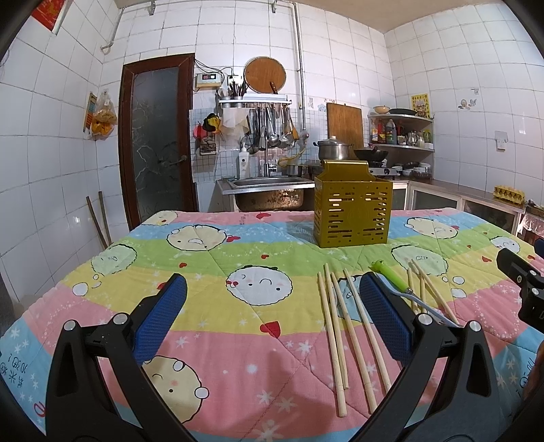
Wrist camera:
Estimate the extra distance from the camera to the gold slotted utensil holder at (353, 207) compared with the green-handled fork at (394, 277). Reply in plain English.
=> The gap is 0.12 meters.
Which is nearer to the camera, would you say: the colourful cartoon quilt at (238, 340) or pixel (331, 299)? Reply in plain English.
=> The colourful cartoon quilt at (238, 340), I think.
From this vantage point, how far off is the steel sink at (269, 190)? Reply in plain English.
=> 1.26 meters from the camera.
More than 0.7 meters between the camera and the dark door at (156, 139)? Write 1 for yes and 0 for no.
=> 1
